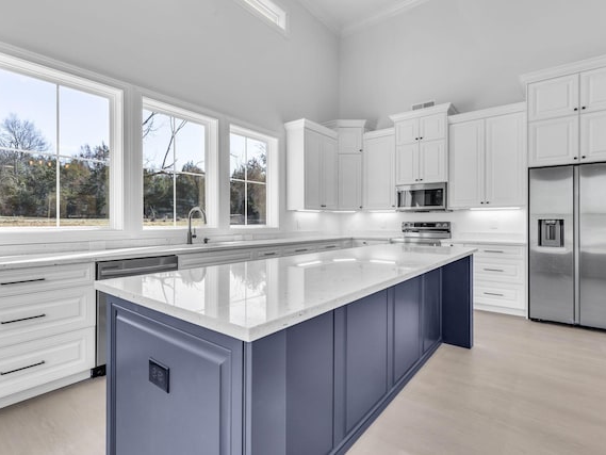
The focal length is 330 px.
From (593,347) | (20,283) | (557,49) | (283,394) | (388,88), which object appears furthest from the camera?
(388,88)

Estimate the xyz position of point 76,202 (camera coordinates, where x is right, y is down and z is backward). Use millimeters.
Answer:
(-1944, -211, -2941)

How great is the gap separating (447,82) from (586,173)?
8.01 ft

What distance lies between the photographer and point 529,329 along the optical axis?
337 cm

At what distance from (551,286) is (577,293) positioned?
0.78 feet

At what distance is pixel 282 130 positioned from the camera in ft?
16.0

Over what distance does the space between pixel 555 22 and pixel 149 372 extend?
18.6ft

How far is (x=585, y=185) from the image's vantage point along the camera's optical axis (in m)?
3.30

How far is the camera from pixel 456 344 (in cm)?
291

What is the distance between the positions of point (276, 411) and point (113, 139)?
3069 mm

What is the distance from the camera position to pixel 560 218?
3440mm

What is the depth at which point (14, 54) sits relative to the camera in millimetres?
2509

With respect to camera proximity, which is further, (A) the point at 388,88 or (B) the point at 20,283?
(A) the point at 388,88

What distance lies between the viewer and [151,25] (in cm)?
332

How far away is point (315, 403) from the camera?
4.33 ft

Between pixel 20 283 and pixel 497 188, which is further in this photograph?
pixel 497 188

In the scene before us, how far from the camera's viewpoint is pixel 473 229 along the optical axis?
4611 mm

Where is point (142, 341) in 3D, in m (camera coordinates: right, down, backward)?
(-0.57, 0.40, -1.20)

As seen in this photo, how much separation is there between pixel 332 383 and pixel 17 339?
6.47ft

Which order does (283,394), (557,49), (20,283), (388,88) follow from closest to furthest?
(283,394), (20,283), (557,49), (388,88)

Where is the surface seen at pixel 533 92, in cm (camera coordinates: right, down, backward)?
(261, -153, -363)

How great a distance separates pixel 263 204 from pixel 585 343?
3.94 m

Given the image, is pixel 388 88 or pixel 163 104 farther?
pixel 388 88
